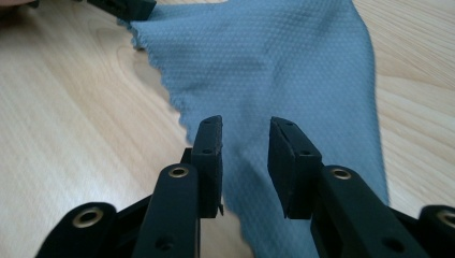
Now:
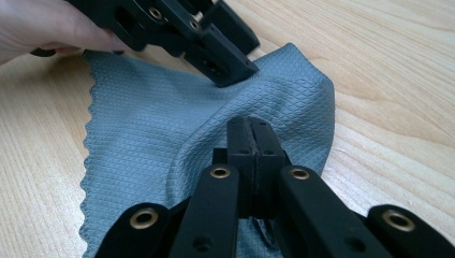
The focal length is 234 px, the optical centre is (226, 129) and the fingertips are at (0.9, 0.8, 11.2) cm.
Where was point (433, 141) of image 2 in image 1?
[414, 80]
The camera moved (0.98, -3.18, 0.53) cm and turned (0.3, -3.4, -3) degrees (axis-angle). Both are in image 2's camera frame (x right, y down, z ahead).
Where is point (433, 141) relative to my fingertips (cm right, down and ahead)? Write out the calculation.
In image 1: (414, 80)
Lens distortion: small
With the camera's turn undone = (414, 80) rotated by (-0.3, 3.4, 3) degrees = (440, 90)
Shift in y = 90 - 141 = -51 px
Pixels from centre = 90 - 129 = -39 px
Depth = (focal length * move down - pixels from centre * move ahead) / shift = (234 * (-3.18) - (-39) * 0.53) / (-51) = (-744.12 - (-20.67)) / (-51) = -723.45 / (-51) = 14.2 cm
Right of the camera = (x - centre x) * depth / focal length = (433 - 226) * 14.2 / 234 = 12.6 cm
Down from the camera = (y - centre y) * depth / focal length = (141 - 129) * 14.2 / 234 = 0.7 cm
From the fingertips = (right, down, depth) - fingertips = (12.6, 0.7, 14.2) - (0.9, 0.8, 11.2) = (11.7, -0.1, 3.0) cm
Would closing now pinch that exact spot? no
